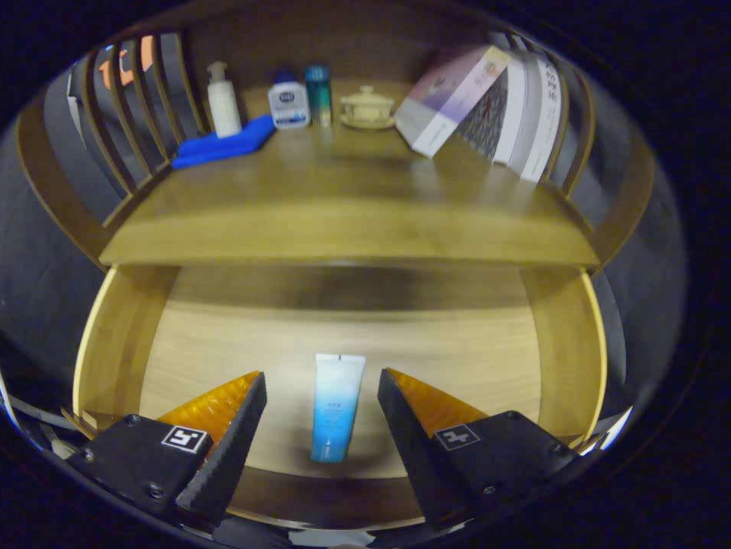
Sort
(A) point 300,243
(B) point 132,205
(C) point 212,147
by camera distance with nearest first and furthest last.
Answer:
(A) point 300,243, (B) point 132,205, (C) point 212,147

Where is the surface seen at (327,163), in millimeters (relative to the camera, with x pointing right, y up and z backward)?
(-36, 137, -236)

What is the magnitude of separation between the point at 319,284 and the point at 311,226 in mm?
103

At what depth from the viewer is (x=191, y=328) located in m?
0.214

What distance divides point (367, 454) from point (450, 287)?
0.703ft

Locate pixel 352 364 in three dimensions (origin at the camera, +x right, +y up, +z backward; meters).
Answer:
(-0.008, -0.083, -0.186)

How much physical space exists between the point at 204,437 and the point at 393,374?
0.109 meters

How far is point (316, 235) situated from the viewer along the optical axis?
0.164 meters

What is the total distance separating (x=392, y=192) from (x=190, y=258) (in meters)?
0.175

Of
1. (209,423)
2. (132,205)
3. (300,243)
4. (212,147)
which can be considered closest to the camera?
(209,423)

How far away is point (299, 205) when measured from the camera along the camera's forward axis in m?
0.185

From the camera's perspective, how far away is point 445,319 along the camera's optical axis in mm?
242

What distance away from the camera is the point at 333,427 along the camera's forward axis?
0.155m

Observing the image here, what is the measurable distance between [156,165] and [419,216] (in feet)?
1.131

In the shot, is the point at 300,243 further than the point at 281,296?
No

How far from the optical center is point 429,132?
0.229 meters

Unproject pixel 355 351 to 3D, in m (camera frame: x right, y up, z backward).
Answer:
(-0.007, -0.081, -0.218)

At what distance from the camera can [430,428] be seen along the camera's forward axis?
77mm

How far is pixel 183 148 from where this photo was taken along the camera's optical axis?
0.747 ft

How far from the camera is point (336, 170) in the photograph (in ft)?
0.740

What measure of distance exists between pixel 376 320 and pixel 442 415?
155 mm

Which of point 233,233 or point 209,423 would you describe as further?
point 233,233

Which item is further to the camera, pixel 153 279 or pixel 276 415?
pixel 153 279
